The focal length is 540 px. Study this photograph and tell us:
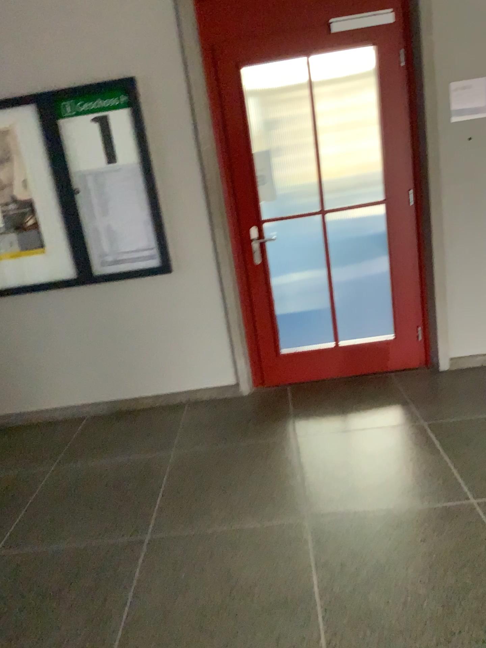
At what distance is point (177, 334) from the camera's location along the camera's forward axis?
11.4 feet

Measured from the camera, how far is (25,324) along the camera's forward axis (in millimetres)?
3500

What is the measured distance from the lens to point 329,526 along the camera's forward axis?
216cm

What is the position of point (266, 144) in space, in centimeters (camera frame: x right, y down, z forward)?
(14, -103, 320)

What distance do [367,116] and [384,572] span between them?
243 centimetres

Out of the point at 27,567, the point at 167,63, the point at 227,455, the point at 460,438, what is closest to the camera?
the point at 27,567

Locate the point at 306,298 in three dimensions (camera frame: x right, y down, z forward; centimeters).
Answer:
(41, -12, 343)

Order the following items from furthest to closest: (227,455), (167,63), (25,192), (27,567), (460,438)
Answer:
(25,192)
(167,63)
(227,455)
(460,438)
(27,567)

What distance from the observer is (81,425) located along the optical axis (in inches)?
136

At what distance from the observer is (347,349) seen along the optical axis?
11.5ft

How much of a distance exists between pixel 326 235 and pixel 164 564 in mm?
2091

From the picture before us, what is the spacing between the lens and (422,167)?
318 cm

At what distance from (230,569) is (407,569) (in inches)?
25.2

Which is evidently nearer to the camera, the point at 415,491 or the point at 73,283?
the point at 415,491

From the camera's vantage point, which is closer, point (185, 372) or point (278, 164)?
point (278, 164)

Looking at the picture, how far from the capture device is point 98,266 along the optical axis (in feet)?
11.0

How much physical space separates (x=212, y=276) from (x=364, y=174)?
43.6 inches

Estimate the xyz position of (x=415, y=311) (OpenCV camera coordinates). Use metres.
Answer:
(1.10, -0.04, 3.43)

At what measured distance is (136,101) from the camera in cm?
310

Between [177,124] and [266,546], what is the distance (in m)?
2.30

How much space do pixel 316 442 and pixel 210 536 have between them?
83cm

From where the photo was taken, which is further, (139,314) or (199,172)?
(139,314)

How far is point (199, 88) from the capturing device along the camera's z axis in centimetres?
309
